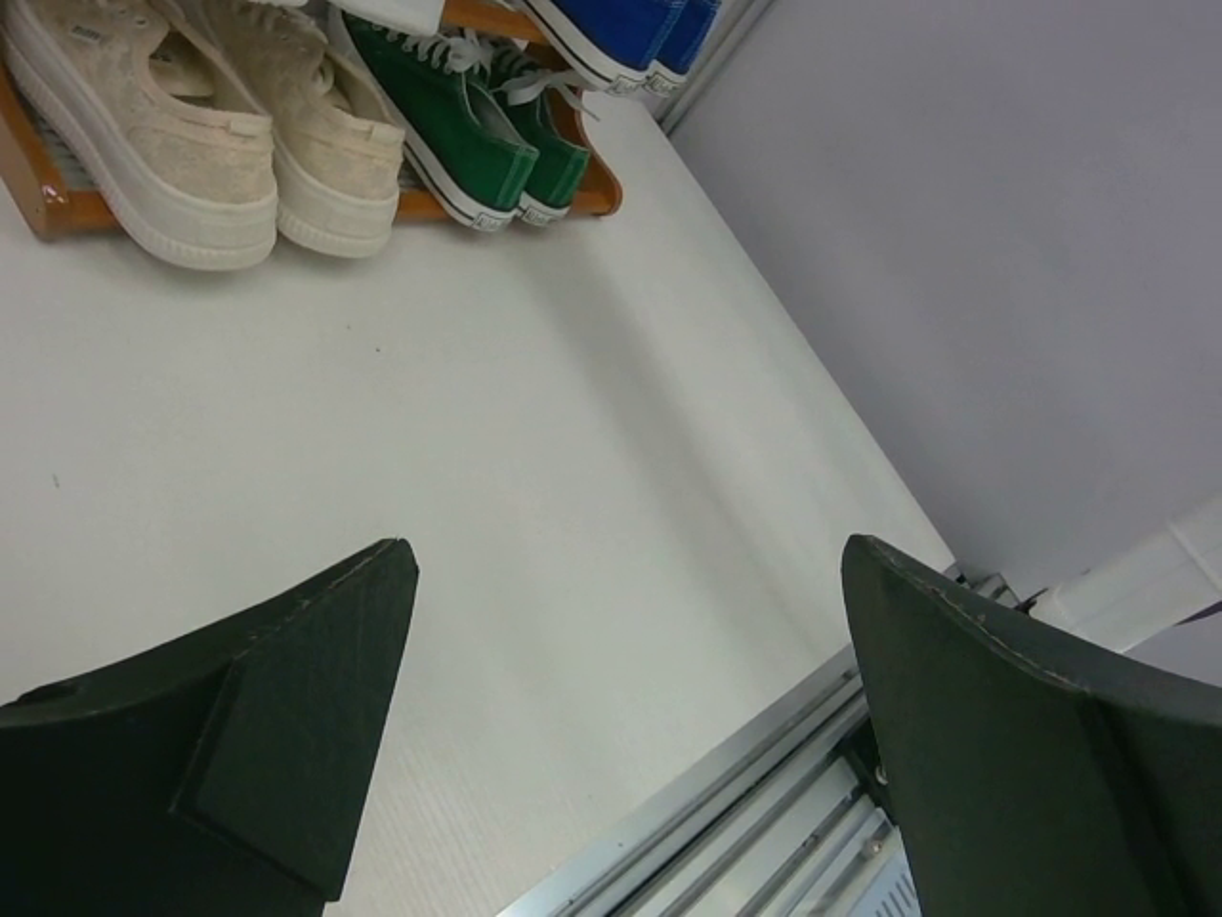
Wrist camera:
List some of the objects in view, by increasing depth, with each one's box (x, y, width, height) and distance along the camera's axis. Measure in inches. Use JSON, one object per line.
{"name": "beige canvas shoe", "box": [4, 0, 273, 269], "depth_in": 14.6}
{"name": "wooden shoe rack", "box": [0, 0, 622, 241], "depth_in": 15.1}
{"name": "beige canvas shoe", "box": [187, 0, 216, 258], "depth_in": 17.3}
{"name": "blue canvas shoe", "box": [519, 0, 166, 96], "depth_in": 20.5}
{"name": "green canvas shoe", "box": [328, 8, 210, 223], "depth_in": 22.2}
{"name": "blue canvas shoe", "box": [645, 0, 77, 96], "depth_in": 22.8}
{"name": "green canvas shoe", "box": [489, 40, 101, 185], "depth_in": 23.8}

